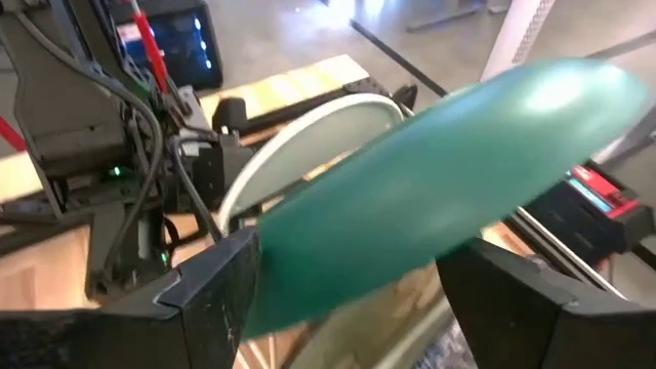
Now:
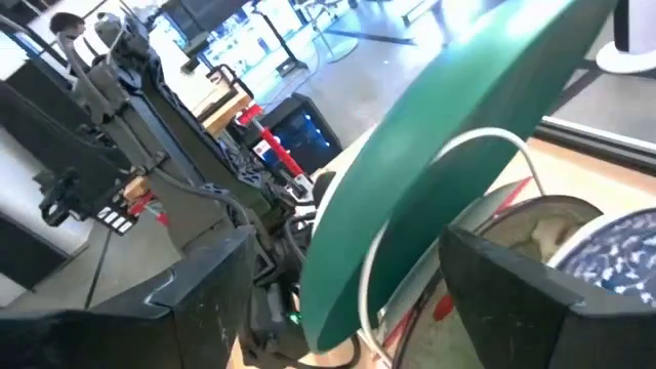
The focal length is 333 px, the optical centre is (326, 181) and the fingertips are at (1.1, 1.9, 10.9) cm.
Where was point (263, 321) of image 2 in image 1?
[128, 255]
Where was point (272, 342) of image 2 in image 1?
[133, 283]
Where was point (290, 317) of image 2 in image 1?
[160, 256]
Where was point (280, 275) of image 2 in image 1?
[160, 204]
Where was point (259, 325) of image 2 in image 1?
[122, 258]
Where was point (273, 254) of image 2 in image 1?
[160, 180]
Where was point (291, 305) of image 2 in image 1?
[161, 240]
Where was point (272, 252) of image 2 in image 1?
[160, 178]
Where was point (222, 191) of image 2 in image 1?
[113, 81]
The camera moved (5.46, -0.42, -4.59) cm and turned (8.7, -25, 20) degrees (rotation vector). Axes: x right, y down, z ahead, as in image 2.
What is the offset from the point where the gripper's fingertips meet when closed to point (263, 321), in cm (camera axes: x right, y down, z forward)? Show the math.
Same point in image 1: (128, 255)
Lens distortion: small
Without the rotation = (128, 255) rotated by (-8.7, 25, -20) degrees = (326, 333)
Disparity in x = 326 - 263 = 63 px
Pixels from centre = 326 - 326 = 0 px
Depth = (focal length * move right - pixels from centre * move ahead) / disparity = (333 * 5.46 - 0 * (-4.59)) / 63 = (1818.18 - 0) / 63 = 1818.18 / 63 = 28.9 cm
Right of the camera = (x - centre x) * depth / focal length = (263 - 326) * 28.9 / 333 = -5.5 cm
Down from the camera = (y - centre y) * depth / focal length = (321 - 181) * 28.9 / 333 = 12.2 cm
Offset = (right, down, depth) - fingertips = (-5.5, 12.2, 28.9) - (1.1, 1.9, 10.9) = (-6.6, 10.3, 18.0) cm
Between the fingers? no
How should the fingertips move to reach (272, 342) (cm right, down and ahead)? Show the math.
Same point in image 1: (133, 283)
Lens distortion: small
Without the rotation = (133, 283) rotated by (-8.7, 25, -20) degrees = (338, 359)
Disparity in x = 338 - 272 = 66 px
Pixels from centre = 338 - 326 = 12 px
Depth = (focal length * move right - pixels from centre * move ahead) / disparity = (333 * 5.46 - 12 * (-4.59)) / 66 = (1818.18 - (-55.08)) / 66 = 1873.26 / 66 = 28.4 cm
Right of the camera = (x - centre x) * depth / focal length = (272 - 326) * 28.4 / 333 = -4.6 cm
Down from the camera = (y - centre y) * depth / focal length = (342 - 181) * 28.4 / 333 = 13.7 cm
Offset = (right, down, depth) - fingertips = (-4.6, 13.7, 28.4) - (1.1, 1.9, 10.9) = (-5.7, 11.8, 17.5) cm
Between the fingers? no
